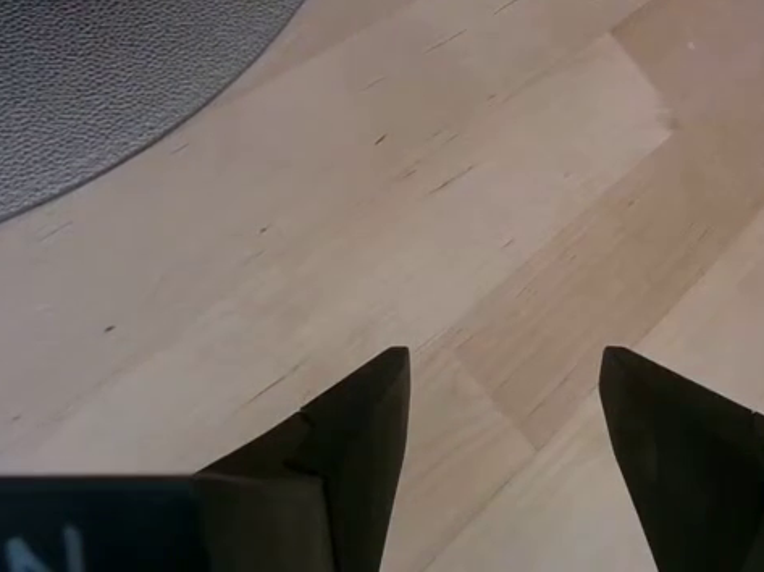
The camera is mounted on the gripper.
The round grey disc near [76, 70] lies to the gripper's left.
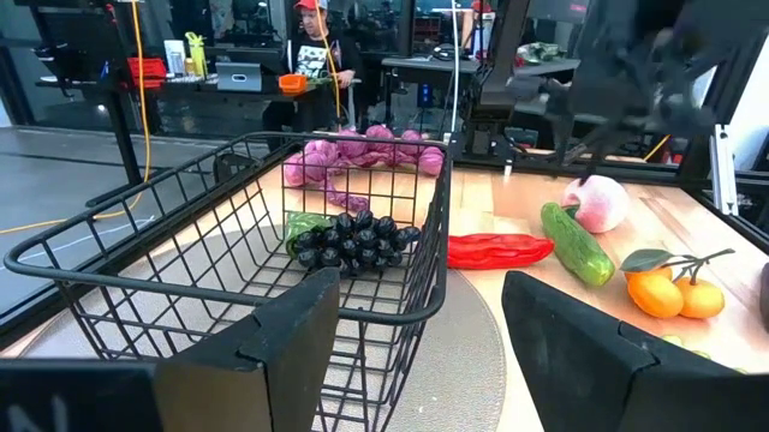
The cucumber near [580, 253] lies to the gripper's right.
